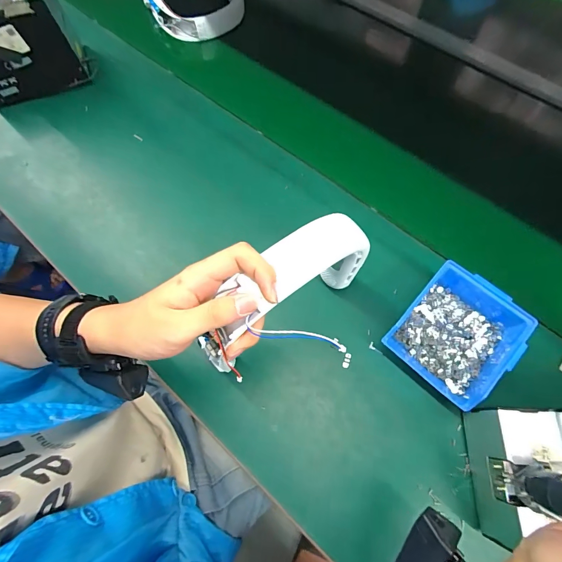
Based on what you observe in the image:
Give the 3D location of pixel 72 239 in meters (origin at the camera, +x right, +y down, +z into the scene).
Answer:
(-0.331, -0.065, 0.531)

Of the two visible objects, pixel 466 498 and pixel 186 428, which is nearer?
pixel 466 498

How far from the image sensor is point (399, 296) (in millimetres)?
468

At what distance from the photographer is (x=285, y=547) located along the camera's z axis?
1010 mm

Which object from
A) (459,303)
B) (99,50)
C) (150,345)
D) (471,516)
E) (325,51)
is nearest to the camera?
(150,345)

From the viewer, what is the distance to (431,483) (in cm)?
38.2

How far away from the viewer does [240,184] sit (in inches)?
22.62

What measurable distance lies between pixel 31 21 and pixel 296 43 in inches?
54.01

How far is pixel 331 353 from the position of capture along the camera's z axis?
1.448ft

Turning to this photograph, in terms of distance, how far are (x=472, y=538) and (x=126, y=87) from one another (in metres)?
0.88

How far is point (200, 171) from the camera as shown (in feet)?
1.93

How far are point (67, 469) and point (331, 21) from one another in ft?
5.72

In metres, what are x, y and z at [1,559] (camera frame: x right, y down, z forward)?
(-0.174, 0.173, 0.207)

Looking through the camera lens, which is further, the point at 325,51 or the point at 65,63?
the point at 325,51

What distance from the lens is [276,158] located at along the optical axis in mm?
566

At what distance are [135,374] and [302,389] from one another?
19.9cm

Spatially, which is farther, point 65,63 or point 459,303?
point 65,63

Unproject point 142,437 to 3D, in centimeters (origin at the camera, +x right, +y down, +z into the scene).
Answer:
(-18.4, 20.9, 44.5)

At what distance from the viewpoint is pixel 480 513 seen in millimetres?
373

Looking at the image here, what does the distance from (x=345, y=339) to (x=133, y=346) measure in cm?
27.4

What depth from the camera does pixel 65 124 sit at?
638 millimetres

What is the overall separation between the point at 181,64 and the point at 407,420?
33.27 inches

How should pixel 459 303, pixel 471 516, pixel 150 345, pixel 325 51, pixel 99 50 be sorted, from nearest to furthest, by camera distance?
pixel 150 345, pixel 471 516, pixel 459 303, pixel 99 50, pixel 325 51
